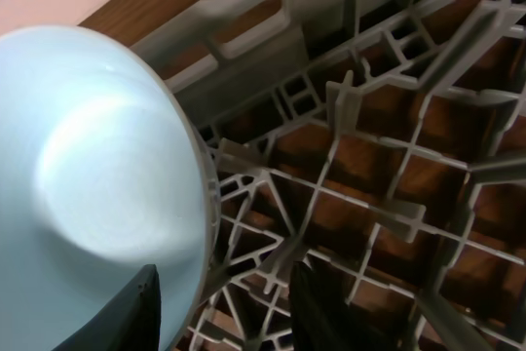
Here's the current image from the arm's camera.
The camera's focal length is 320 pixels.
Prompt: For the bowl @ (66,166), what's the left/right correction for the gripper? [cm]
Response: Left: 7.5 cm

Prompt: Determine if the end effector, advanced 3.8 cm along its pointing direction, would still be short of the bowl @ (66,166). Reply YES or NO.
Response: YES

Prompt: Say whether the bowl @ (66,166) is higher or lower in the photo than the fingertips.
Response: Higher

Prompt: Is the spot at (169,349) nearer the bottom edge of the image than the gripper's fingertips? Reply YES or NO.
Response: YES

